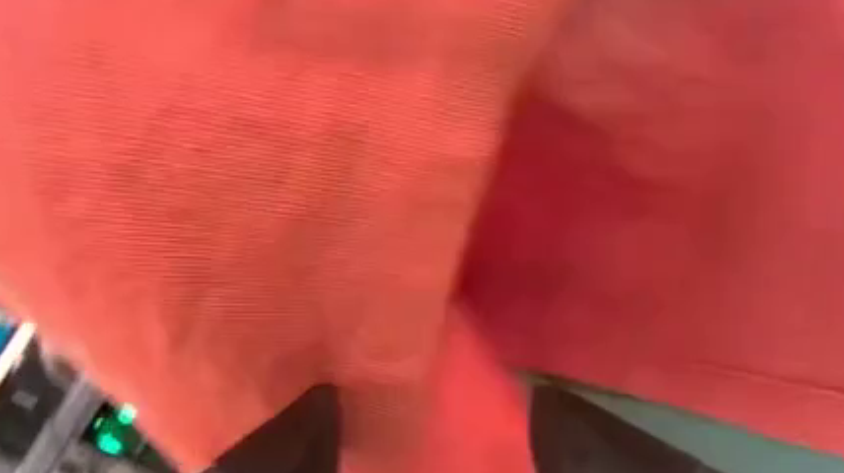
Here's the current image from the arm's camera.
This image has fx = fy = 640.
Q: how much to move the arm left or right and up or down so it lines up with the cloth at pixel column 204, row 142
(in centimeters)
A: Left 3.6 centimeters; up 4.5 centimeters.
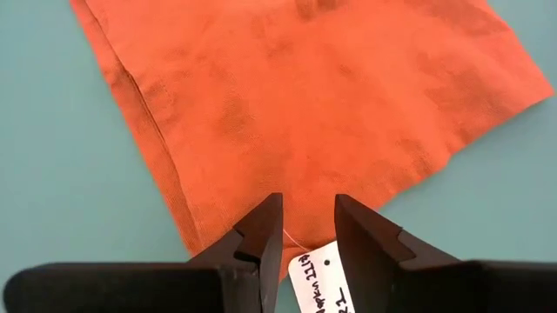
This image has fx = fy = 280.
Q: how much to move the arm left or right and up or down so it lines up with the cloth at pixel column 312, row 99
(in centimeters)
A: Right 0.5 centimeters; up 3.0 centimeters.
